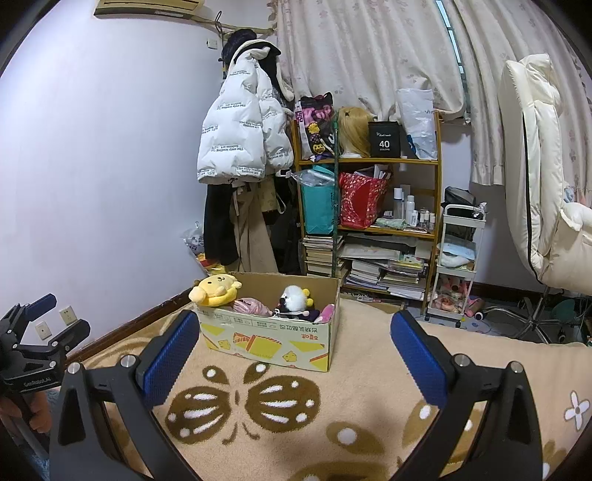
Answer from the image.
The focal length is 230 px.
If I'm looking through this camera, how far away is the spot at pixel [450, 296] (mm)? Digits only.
948
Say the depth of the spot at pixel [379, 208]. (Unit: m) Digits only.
1.054
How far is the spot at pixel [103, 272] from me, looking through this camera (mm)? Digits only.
874
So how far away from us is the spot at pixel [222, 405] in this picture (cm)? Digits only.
28.6
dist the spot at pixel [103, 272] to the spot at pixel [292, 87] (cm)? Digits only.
147.2
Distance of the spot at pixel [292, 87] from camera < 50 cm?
no
